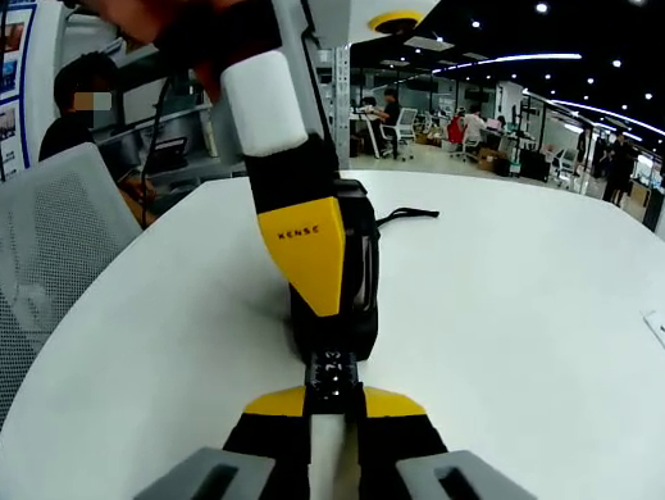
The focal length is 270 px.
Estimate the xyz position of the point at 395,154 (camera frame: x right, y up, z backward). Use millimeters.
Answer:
(981, 1510, -4005)

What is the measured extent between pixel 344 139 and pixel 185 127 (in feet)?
2.614

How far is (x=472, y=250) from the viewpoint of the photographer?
250 mm

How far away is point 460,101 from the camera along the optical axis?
480.7 centimetres

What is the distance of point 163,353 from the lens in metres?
0.143

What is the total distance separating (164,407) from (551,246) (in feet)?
1.336

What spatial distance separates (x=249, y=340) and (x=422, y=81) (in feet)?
20.803

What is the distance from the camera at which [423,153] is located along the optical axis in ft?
15.267

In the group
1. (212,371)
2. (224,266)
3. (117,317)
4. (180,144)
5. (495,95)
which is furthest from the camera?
(495,95)

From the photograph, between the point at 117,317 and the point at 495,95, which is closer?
the point at 117,317

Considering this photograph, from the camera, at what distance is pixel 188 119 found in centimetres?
106.5

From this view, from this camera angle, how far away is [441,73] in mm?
4707

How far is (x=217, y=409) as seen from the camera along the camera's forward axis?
0.114 m

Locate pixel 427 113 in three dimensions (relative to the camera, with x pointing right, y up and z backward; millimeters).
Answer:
(2014, 2950, -5038)

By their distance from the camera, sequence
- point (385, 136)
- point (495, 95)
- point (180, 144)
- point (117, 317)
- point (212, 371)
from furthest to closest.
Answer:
point (495, 95) > point (385, 136) > point (180, 144) > point (117, 317) > point (212, 371)

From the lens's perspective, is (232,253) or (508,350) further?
(232,253)

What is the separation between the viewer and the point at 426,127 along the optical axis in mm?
5071

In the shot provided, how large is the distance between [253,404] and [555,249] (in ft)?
1.160

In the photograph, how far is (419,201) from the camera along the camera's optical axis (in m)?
0.369

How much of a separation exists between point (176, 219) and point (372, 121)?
416.5cm

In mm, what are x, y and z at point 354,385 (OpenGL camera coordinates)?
(10, -62, -112)

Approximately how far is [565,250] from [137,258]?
51.5 cm

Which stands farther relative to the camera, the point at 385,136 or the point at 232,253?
the point at 385,136
